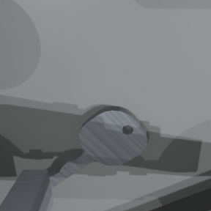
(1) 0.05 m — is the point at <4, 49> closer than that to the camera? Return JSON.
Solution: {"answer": false}
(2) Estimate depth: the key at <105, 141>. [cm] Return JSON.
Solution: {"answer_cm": 10.5}
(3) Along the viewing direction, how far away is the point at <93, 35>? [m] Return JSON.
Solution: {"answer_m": 0.088}
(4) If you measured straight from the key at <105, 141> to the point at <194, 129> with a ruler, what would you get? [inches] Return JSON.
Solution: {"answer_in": 1.3}
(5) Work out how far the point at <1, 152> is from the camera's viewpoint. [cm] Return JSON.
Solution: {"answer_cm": 11.5}
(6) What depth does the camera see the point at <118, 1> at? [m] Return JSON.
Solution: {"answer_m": 0.082}
